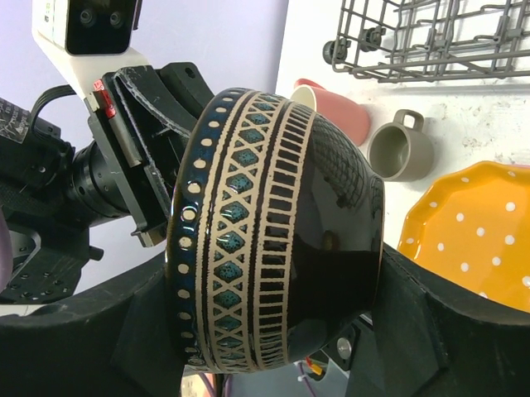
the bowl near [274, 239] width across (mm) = 65
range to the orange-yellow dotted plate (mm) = 299
